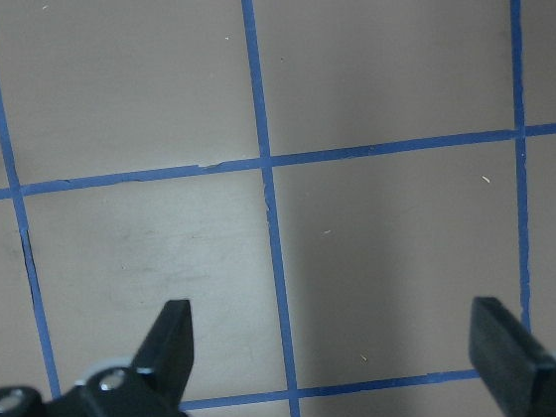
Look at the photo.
<question>Guess how far the spot at pixel 30,189 is from the lens. In inches, please.</question>
<answer>17.6 inches</answer>
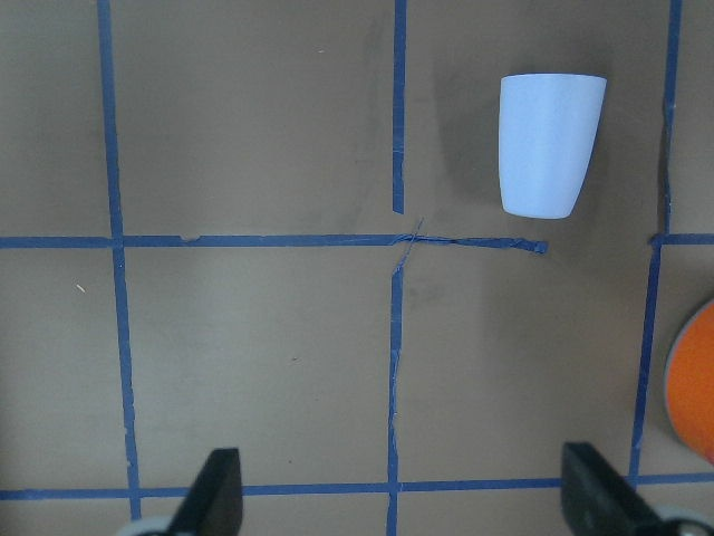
<question>Guess how far the spot at pixel 135,379 is from the lens. In inches, please.</question>
<answer>18.5 inches</answer>
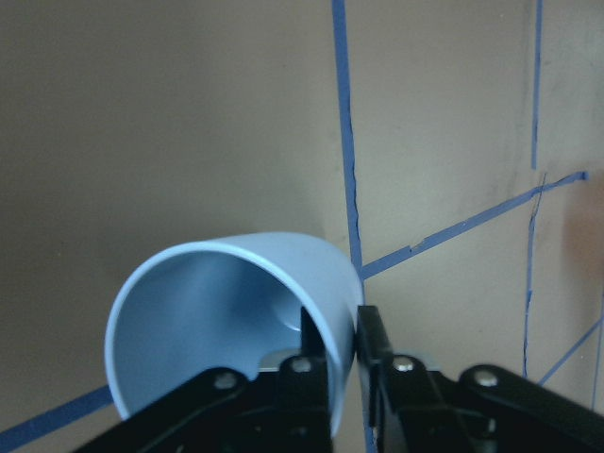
<question>Guess how far the spot at pixel 74,267 is from the lens. In inches, please.</question>
<answer>7.0 inches</answer>
